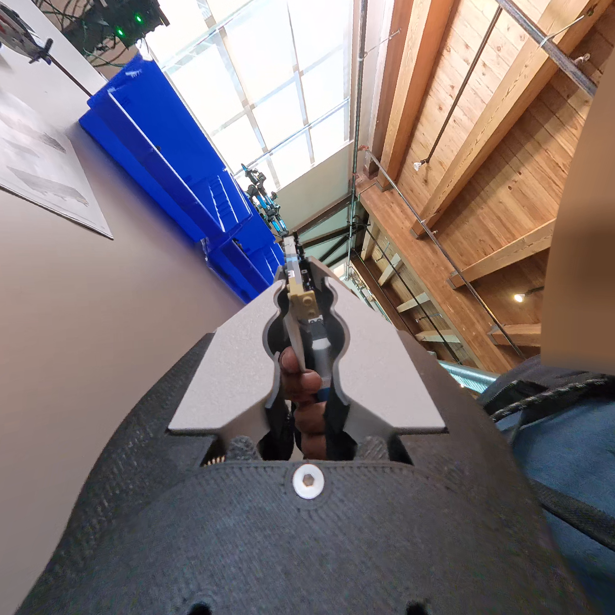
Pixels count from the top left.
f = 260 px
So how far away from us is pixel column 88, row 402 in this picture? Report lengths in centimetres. It's about 12.9 centimetres away.
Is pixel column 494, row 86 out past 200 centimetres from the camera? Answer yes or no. yes
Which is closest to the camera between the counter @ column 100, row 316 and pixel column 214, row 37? The counter @ column 100, row 316 is closer.
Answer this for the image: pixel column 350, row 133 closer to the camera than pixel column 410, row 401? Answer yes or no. no
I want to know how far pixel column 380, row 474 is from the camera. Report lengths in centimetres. Around 5.1 centimetres.
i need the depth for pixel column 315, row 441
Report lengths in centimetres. Depth: 20.0 centimetres.
